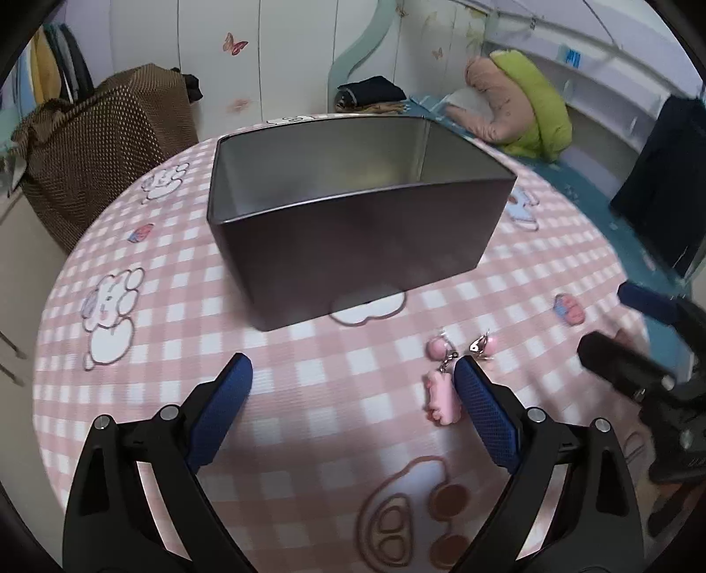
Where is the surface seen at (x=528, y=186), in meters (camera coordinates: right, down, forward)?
(0.202, -0.112, 0.250)

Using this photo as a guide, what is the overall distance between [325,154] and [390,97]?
1.29 m

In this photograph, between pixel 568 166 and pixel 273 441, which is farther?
pixel 568 166

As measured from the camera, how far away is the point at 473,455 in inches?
3.61

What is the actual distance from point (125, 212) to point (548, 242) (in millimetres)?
405

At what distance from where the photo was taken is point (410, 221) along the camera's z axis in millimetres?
108

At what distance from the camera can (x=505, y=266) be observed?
0.17m

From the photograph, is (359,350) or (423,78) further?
(423,78)

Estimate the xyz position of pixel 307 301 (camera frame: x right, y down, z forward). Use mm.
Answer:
(-21, 9, 124)

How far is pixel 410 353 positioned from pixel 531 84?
1.52 metres

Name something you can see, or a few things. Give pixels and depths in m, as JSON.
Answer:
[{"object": "dark metal tin", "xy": [353, 238], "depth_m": 0.104}, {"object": "round pink checked table", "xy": [309, 397], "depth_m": 0.110}]

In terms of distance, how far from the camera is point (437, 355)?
123mm

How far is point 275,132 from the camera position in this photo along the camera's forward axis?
0.460 ft

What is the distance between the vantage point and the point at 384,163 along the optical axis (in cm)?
18.6

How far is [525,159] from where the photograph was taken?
1.03 meters

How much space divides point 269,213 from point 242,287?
36 millimetres

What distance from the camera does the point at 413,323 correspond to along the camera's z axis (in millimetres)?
136

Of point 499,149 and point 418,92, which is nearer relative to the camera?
point 499,149
